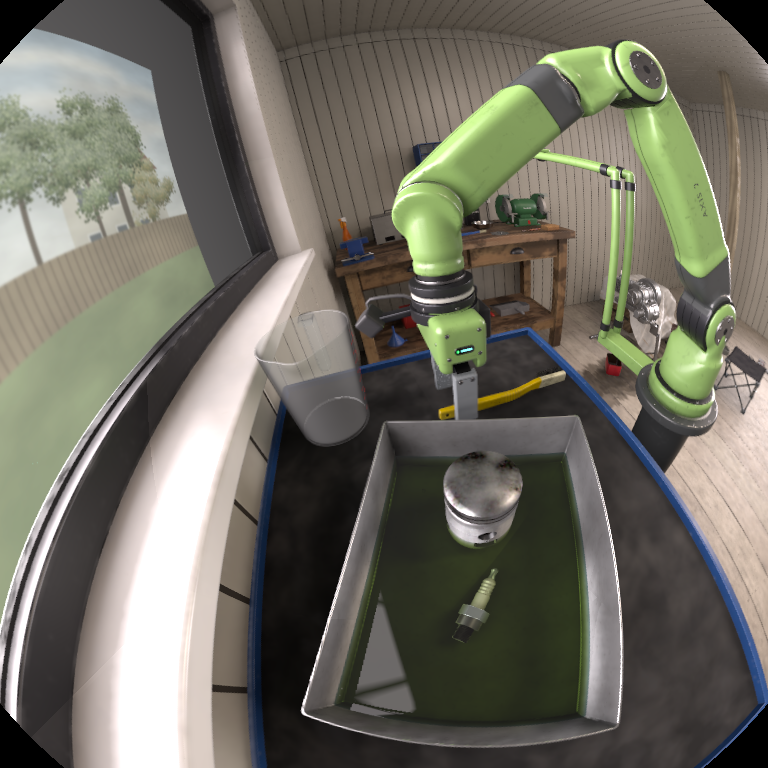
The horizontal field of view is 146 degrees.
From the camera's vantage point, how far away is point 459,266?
0.826 ft

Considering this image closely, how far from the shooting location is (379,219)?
163.6 centimetres

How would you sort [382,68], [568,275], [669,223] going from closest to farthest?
[669,223] < [382,68] < [568,275]

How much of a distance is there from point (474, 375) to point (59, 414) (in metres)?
2.171

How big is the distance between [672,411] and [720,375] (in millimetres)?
2398

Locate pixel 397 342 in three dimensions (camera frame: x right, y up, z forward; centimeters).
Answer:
(8.8, 27.2, 195.8)

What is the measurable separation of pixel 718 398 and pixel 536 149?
2.432 metres

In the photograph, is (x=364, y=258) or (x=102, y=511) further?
(x=364, y=258)

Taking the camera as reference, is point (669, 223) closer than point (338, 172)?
Yes

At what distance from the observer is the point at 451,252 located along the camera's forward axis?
0.239 m

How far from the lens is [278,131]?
86.2 cm

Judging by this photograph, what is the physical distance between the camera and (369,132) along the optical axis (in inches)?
59.34

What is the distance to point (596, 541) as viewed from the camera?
16.8 centimetres

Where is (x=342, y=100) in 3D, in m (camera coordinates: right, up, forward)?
(-0.272, 1.860, 1.341)

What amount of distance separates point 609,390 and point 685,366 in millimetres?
1617

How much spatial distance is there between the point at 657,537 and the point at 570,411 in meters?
0.200

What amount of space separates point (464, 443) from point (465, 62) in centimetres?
253.2

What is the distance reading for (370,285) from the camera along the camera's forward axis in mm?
1616

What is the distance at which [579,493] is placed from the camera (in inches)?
8.68

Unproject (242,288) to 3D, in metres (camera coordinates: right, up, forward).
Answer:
(-0.321, 0.217, 0.609)

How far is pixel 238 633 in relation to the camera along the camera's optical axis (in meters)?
0.187

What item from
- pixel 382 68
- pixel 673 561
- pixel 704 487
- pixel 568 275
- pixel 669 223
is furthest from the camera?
pixel 568 275
